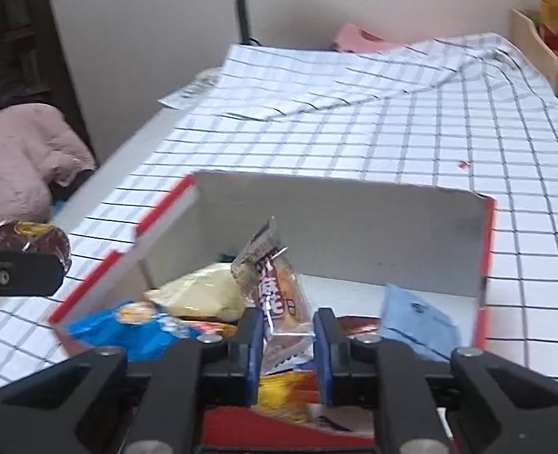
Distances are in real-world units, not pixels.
Question: What is the Euclidean distance between pixel (343, 89) and pixel (493, 21)? Answer in a sentence.
Answer: From pixel (343, 89) to pixel (493, 21) it is 18.9 inches.

Question: Could you estimate how far pixel (356, 32) is from the camera? Answer in a sentence.
Answer: In camera coordinates, pixel (356, 32) has a depth of 42.1 inches.

Question: How far into the scene is pixel (343, 89), counting from the camera? Answer in a sentence.
Answer: The depth of pixel (343, 89) is 34.3 inches.

